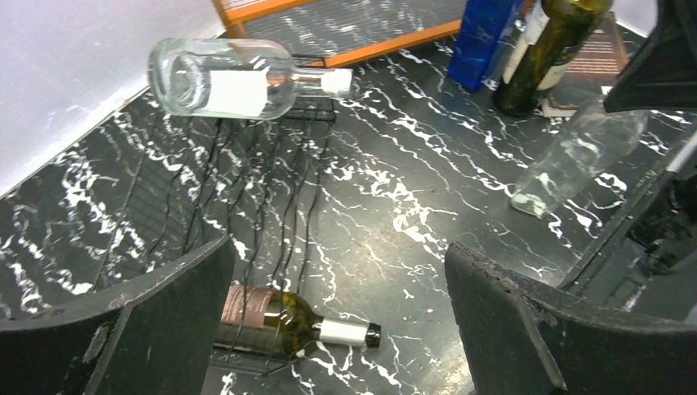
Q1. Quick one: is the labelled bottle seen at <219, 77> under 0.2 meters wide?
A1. Yep.

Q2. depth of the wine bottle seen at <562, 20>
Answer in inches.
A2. 15.7 inches.

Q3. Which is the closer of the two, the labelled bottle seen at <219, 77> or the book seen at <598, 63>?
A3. The labelled bottle.

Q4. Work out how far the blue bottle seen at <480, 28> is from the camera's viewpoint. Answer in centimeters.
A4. 48.7 centimeters.

